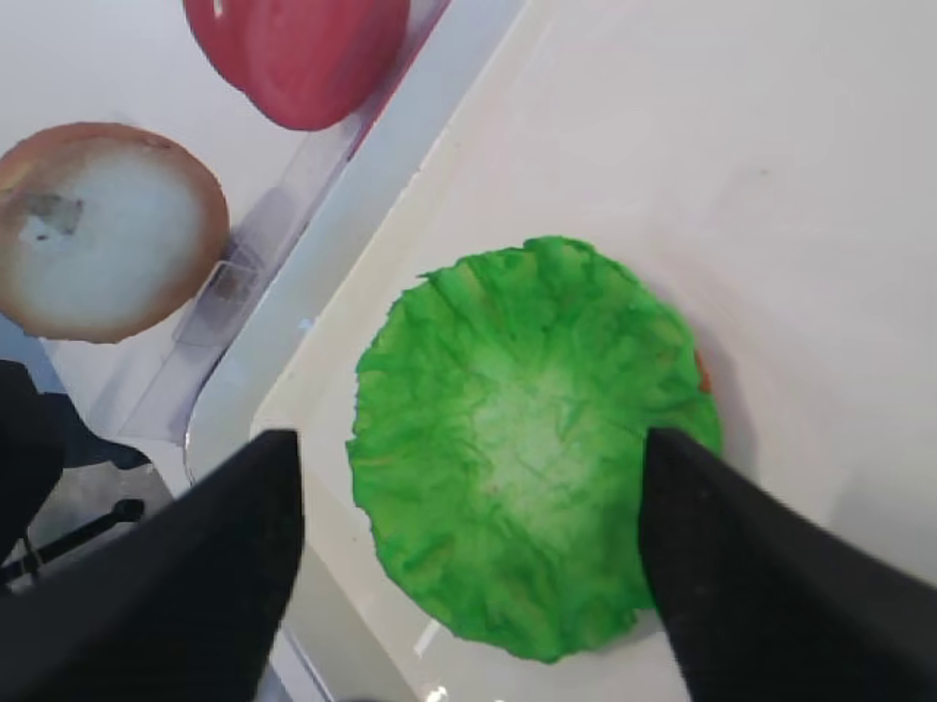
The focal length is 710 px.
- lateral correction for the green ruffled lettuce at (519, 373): right
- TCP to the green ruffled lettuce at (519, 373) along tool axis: 9.6 centimeters
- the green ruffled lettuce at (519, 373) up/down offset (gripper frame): 2.6 centimeters down
